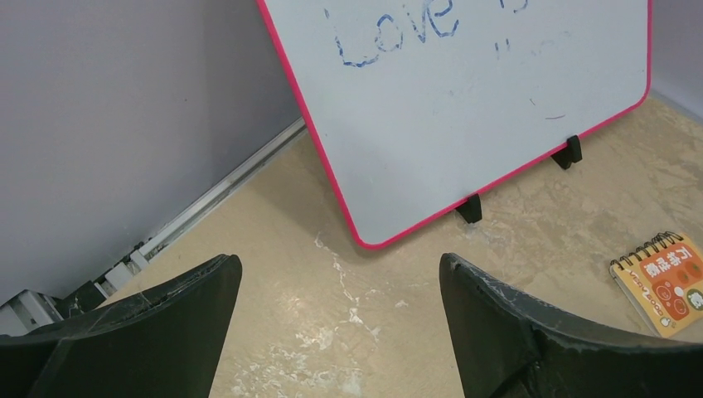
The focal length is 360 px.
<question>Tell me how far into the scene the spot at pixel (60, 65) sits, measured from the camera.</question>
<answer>The depth is 241 mm.</answer>
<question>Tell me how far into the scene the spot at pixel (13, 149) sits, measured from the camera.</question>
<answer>The depth is 253 mm.</answer>
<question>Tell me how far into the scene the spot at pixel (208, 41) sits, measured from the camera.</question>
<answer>The depth is 315 mm.</answer>
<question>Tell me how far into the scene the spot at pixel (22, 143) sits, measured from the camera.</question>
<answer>The depth is 255 mm.</answer>
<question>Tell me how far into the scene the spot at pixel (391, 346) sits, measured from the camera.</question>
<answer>The depth is 343 mm.</answer>
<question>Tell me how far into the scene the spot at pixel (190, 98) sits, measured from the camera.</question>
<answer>The depth is 341 mm.</answer>
